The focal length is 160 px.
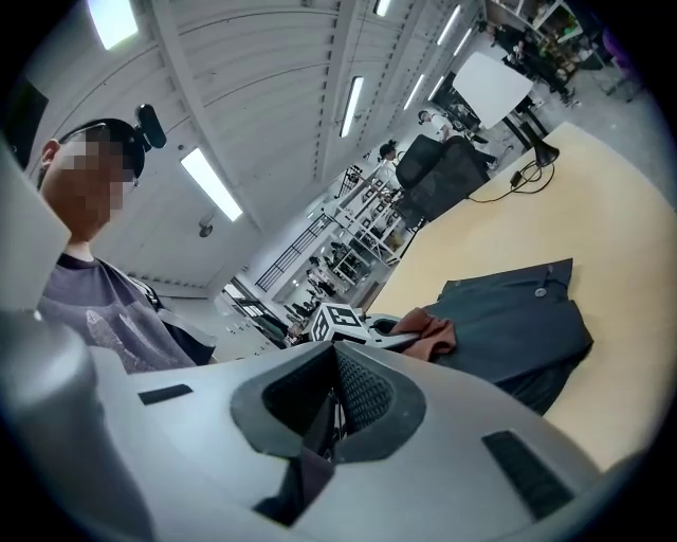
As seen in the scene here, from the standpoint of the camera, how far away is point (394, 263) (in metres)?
3.533

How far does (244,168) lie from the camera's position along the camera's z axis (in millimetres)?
1904

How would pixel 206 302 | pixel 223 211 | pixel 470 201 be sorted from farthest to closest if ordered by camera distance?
1. pixel 206 302
2. pixel 223 211
3. pixel 470 201

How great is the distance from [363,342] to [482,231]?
518 millimetres

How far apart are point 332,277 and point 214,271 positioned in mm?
2668

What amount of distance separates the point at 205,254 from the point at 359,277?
3.247m

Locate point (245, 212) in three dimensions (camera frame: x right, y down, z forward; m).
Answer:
(-1.543, -0.937, 2.442)

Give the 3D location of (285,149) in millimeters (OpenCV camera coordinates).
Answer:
(-848, -1948, 2237)

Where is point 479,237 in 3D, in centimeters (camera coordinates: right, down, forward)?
(45.2, -9.2, 39.9)

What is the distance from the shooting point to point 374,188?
3.441 m

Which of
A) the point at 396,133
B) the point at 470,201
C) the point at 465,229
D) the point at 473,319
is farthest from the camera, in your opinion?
the point at 396,133

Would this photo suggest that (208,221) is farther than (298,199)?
No

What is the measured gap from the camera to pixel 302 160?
278.4cm

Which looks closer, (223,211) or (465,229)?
(465,229)

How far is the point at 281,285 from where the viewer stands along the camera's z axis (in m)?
3.890

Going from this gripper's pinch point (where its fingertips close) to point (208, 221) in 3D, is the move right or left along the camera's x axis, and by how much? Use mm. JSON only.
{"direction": "left", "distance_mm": 1934}

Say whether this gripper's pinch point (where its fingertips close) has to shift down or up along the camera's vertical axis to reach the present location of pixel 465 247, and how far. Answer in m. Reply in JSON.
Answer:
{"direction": "up", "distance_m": 0.119}

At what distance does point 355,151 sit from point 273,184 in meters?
2.391

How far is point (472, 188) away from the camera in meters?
0.642

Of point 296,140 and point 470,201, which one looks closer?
point 470,201

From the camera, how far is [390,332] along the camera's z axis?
0.295 metres

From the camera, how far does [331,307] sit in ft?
0.917

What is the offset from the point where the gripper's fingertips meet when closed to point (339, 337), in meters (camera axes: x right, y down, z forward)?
(0.011, 0.049, 0.115)

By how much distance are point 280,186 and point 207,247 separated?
1.785m

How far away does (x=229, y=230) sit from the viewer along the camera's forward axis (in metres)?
2.529

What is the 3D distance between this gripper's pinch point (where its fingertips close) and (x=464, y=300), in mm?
353

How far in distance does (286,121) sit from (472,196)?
2.544 meters
